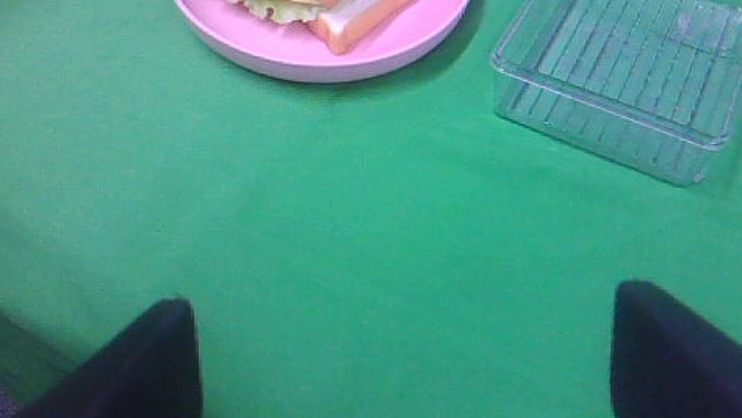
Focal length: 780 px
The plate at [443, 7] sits 41.1 cm from the gripper's fingertips.
